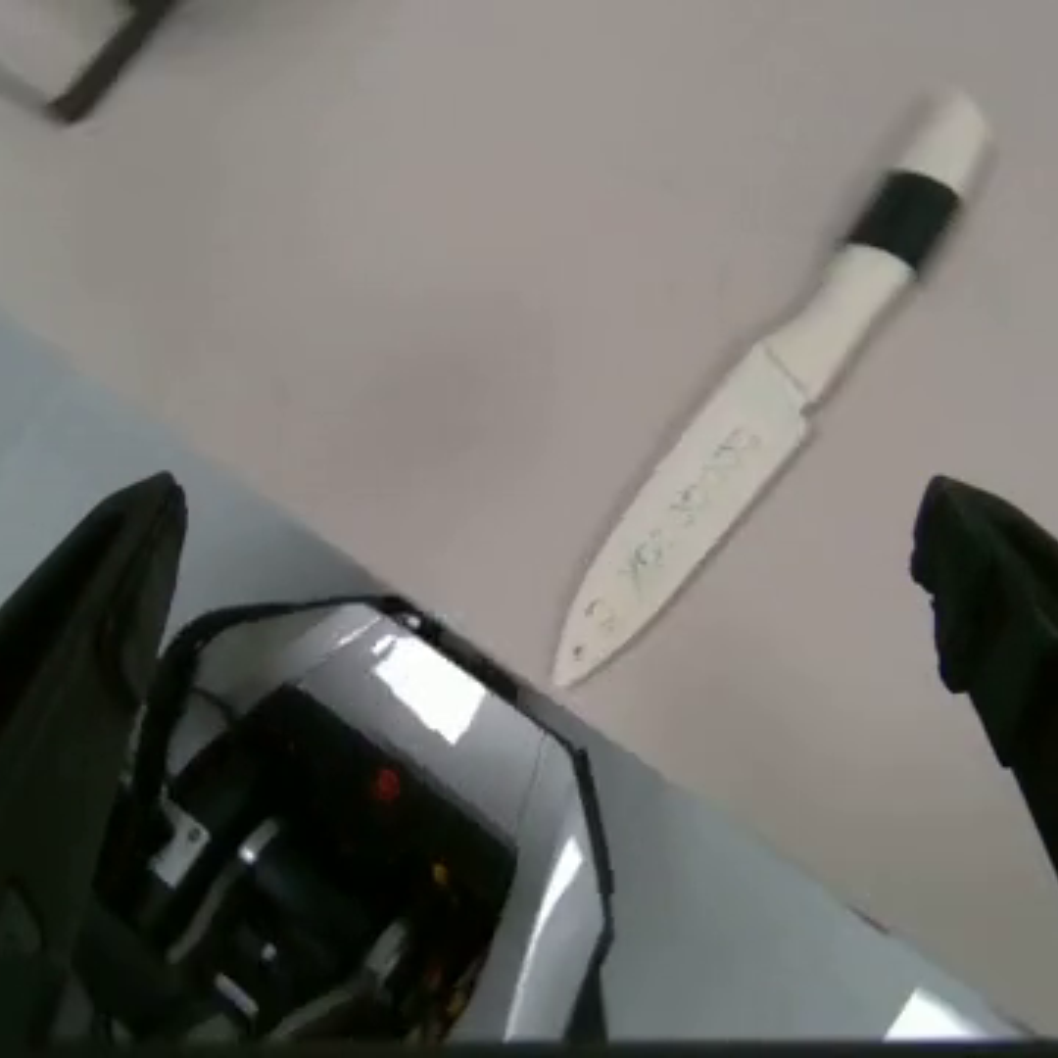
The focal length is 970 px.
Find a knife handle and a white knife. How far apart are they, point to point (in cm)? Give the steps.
Knife handle: pixel (894, 236), depth ~ 26.3 cm
White knife: pixel (750, 427), depth ~ 26.4 cm
Offset across the image ~ 6.6 cm
Depth offset = 26.4 - 26.3 = 0.1 cm
Total distance = sqrt(offset across the image**2 + depth offset**2) = sqrt(6.6**2 + 0.1**2) = 6.6 cm
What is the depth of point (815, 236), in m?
0.28
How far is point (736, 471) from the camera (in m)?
0.26
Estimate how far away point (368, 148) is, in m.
0.30
